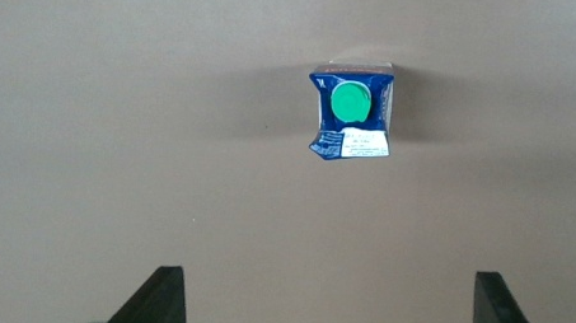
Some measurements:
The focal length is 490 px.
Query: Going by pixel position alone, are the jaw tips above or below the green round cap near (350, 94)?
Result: below
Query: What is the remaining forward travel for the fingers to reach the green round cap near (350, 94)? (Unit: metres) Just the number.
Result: 0.23
